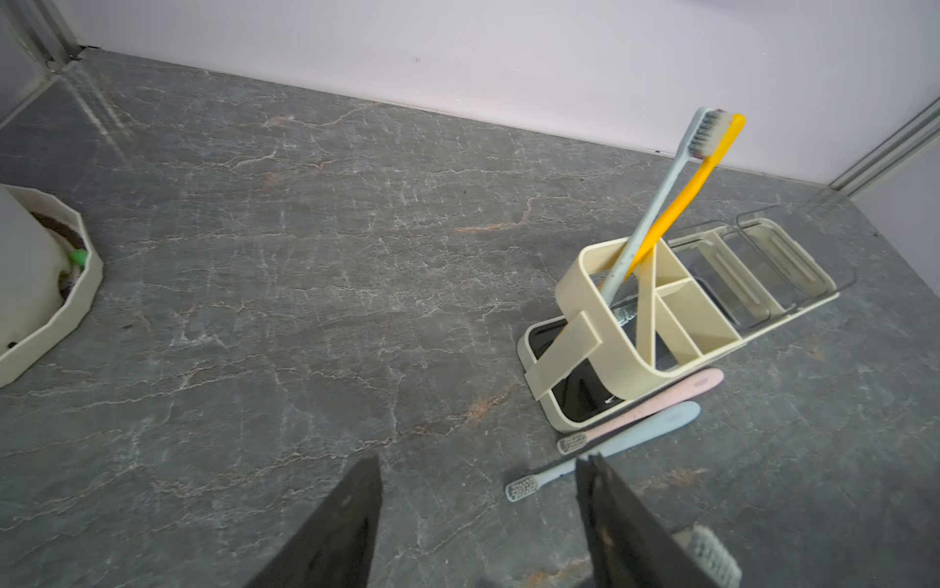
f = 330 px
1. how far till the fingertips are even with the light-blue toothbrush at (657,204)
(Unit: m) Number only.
0.131
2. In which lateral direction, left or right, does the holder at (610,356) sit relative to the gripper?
right
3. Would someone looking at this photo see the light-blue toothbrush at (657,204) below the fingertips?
no
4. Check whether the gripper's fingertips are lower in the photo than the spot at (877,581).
no
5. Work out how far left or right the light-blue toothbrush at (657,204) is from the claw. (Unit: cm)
right: 10.7
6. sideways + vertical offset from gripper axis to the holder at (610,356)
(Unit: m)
right: 0.073; down: 0.022
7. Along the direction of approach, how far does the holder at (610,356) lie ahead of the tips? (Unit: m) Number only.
0.081
